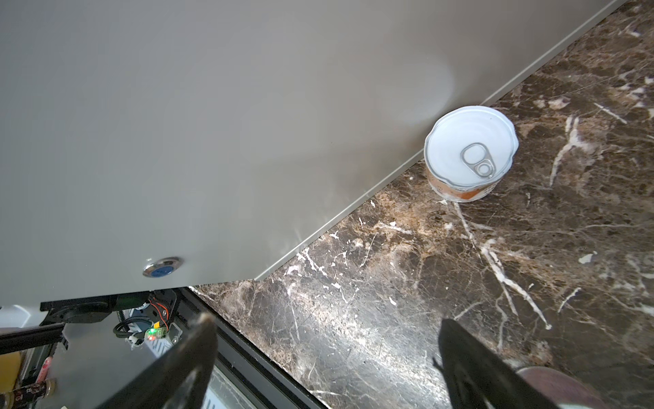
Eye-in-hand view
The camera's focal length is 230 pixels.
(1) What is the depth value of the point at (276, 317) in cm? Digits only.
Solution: 33.2
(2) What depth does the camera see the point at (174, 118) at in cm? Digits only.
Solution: 11.0
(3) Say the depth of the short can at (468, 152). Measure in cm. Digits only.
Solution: 21.1
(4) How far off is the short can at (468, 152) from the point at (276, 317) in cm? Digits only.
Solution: 31.1
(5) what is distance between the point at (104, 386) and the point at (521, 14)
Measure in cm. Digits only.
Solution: 83.4
